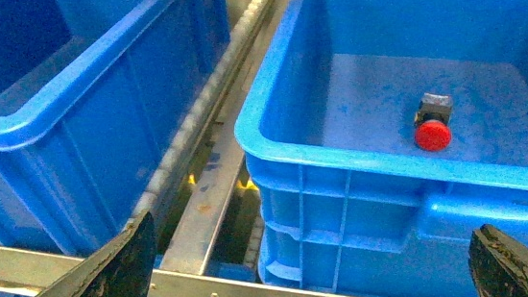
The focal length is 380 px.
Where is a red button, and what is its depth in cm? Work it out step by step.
Pixel: (432, 135)
Edges: (415, 136), (451, 136)
Size in the image = 451 - 415 = 36 px
Physical size ≈ 4.0 cm
Depth = focal length · physical size / size in the image = 380 · 4.0 / 36 = 42.2 cm
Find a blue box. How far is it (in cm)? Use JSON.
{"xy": [372, 215], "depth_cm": 22.4}
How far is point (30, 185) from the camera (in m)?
0.274
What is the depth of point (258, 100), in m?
0.241
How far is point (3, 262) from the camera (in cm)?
35.0
